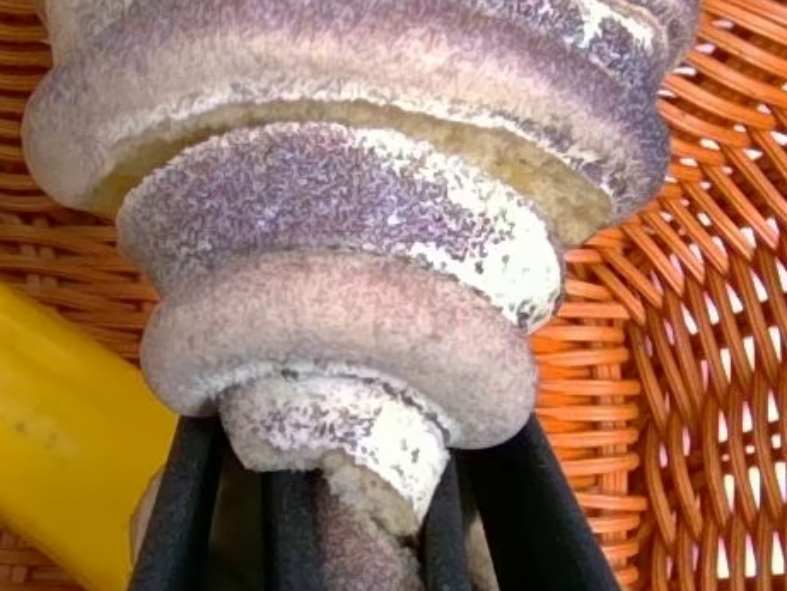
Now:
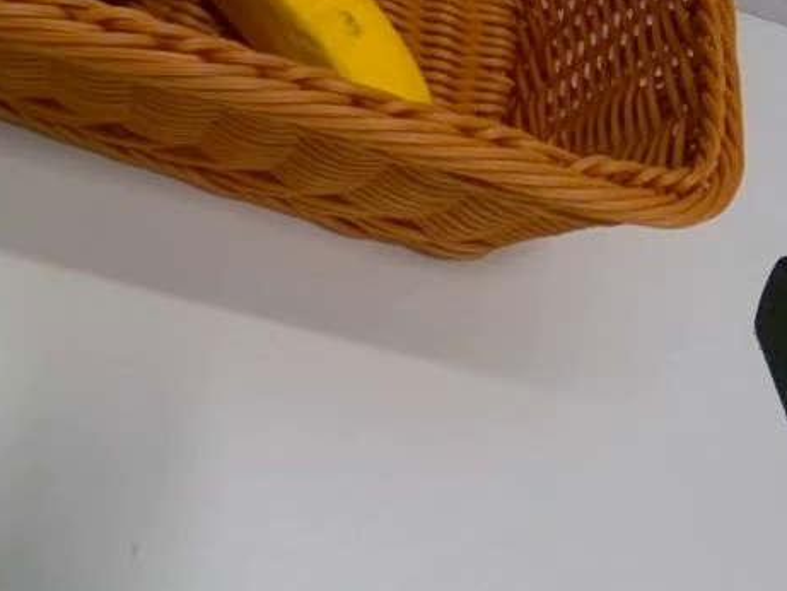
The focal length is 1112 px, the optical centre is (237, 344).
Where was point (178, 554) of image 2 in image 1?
out of view
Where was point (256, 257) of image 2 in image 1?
out of view
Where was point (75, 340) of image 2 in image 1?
out of view
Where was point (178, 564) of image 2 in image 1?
out of view
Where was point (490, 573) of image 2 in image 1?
out of view
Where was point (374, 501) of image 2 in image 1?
out of view
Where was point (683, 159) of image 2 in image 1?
out of view
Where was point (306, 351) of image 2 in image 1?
out of view
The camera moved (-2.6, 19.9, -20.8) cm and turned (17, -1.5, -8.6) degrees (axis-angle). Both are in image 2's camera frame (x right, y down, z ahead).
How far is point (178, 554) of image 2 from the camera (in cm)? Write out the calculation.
Same point in image 1: out of view, so can't triangulate
Depth by eye: about 30.2 cm
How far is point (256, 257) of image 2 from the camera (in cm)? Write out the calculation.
Same point in image 1: out of view, so can't triangulate
Depth by eye: about 35.3 cm
